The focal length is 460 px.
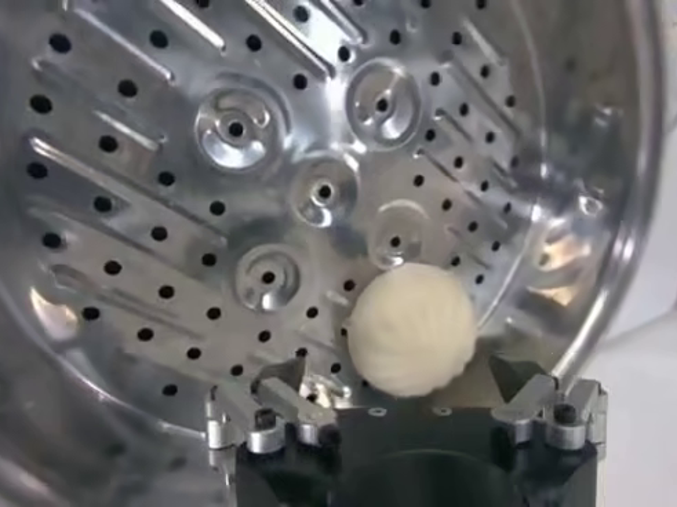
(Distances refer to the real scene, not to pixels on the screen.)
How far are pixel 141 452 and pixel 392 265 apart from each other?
0.503ft

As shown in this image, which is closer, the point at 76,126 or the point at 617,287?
the point at 76,126

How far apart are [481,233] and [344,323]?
0.327ft

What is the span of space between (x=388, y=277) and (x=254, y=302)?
7.2 cm

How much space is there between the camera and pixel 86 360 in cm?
21.0

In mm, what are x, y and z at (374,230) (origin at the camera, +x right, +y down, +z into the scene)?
(20, -12, 247)

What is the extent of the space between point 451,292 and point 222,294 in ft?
0.395

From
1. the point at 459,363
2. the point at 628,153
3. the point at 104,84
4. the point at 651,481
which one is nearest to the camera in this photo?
the point at 104,84

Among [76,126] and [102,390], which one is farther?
[102,390]

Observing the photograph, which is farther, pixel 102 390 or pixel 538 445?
pixel 102 390

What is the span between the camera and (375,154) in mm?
234

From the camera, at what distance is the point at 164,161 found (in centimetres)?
20.1

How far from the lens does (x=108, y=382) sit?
216 millimetres

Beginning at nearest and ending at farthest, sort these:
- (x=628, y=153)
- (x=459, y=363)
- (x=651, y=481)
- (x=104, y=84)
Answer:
(x=104, y=84) → (x=628, y=153) → (x=459, y=363) → (x=651, y=481)

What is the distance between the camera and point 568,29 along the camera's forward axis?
0.217 meters

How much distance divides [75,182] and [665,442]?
0.562m

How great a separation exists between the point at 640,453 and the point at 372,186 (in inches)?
16.87

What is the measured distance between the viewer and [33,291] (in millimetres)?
196

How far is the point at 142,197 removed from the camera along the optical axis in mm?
202

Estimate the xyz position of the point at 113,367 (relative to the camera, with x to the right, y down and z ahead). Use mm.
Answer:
(-103, 53, 217)

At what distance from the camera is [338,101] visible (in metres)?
0.219

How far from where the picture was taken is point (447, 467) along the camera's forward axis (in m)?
0.128

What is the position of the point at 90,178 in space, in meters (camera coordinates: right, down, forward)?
(-0.100, -0.030, 0.193)
